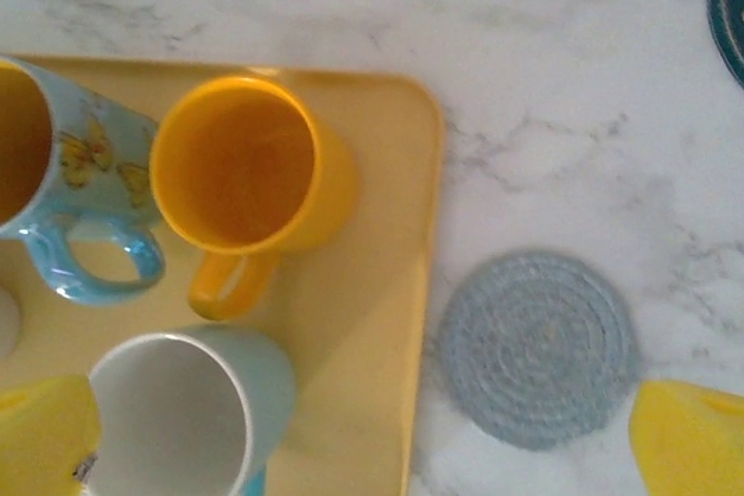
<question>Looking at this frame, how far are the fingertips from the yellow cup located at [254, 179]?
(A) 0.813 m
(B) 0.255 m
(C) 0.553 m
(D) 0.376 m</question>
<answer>B</answer>
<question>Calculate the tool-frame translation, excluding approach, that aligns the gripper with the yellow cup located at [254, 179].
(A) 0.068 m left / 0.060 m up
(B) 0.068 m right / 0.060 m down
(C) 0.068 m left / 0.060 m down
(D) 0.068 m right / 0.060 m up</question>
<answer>C</answer>
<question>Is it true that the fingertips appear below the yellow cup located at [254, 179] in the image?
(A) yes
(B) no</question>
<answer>A</answer>
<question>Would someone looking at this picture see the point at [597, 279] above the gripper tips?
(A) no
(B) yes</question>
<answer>B</answer>
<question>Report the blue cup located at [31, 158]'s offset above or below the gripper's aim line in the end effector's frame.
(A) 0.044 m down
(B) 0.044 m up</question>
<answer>A</answer>
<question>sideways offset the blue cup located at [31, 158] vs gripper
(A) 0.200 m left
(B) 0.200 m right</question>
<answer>A</answer>
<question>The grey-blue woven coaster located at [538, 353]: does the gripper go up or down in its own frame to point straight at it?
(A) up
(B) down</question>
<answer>B</answer>
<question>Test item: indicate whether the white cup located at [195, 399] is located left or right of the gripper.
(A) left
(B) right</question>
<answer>A</answer>
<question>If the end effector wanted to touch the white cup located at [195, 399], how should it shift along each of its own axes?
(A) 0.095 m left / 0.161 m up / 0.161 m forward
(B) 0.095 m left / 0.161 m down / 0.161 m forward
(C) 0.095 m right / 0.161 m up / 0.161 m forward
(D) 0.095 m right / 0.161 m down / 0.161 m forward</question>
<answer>B</answer>
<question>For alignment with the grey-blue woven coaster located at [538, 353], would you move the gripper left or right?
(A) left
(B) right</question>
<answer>B</answer>
